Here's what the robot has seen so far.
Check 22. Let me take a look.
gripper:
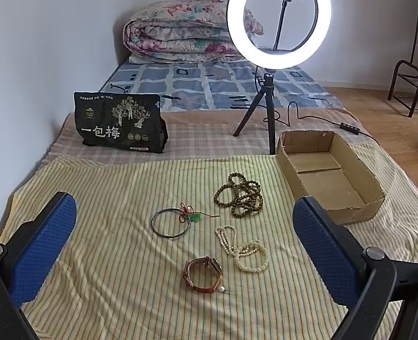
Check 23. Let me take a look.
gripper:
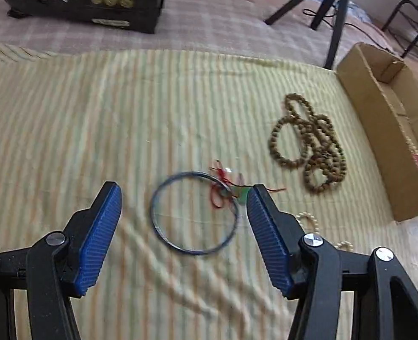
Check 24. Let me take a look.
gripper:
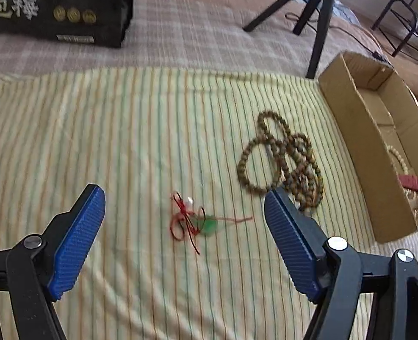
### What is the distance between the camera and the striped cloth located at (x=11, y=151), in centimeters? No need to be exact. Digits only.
18

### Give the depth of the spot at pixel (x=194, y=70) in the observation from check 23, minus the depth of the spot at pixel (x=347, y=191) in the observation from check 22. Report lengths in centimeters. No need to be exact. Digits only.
-26

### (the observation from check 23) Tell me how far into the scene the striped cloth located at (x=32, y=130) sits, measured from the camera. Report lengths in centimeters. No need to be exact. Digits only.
19

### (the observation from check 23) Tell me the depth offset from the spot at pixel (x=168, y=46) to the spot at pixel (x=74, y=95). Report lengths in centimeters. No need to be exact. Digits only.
-7

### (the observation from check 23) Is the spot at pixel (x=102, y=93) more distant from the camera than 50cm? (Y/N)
N

